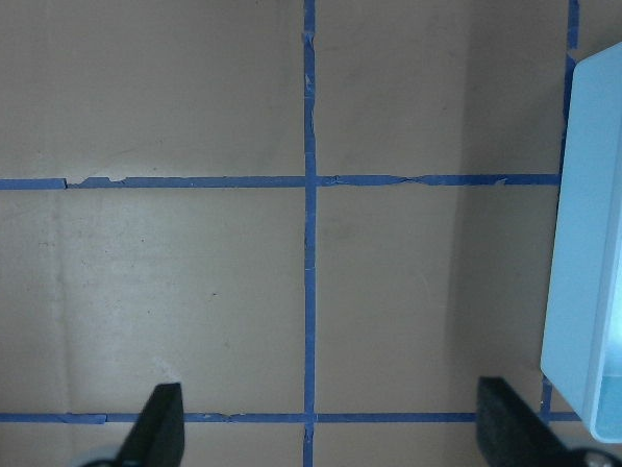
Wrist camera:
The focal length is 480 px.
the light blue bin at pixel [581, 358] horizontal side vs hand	right
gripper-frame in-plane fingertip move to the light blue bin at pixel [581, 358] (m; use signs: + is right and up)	(0.226, -0.084)
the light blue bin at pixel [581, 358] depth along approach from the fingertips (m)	0.229
